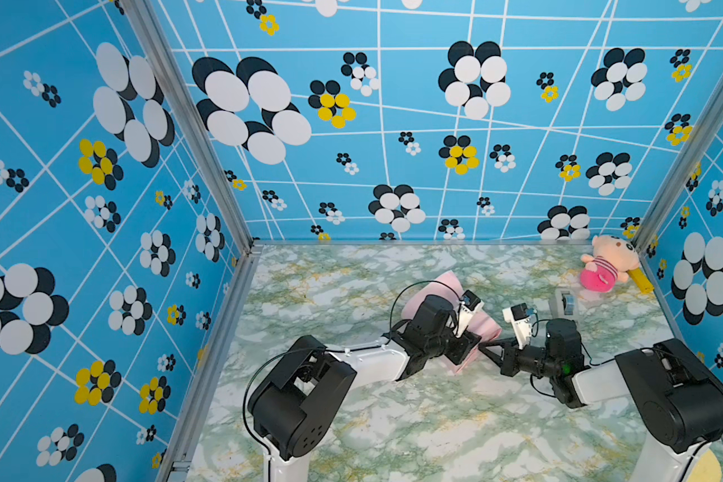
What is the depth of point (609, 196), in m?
1.132
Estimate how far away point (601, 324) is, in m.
1.045
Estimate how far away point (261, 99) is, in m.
0.935
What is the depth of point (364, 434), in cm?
87.6
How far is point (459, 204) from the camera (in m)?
1.172
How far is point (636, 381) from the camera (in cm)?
54.3
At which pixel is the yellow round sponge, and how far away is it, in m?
(705, 473), 0.791 m
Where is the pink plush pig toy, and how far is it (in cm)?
(611, 260), 109.5 cm
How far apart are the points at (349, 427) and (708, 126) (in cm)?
105.4
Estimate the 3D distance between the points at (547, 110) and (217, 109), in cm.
76.2
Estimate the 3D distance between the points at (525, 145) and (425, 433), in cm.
72.4
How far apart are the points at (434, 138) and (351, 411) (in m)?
0.676
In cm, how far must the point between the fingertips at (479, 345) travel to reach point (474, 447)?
21.5
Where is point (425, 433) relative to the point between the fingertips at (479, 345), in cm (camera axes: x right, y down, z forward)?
-12.5, 17.6, -6.2
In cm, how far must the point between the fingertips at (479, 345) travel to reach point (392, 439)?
27.9
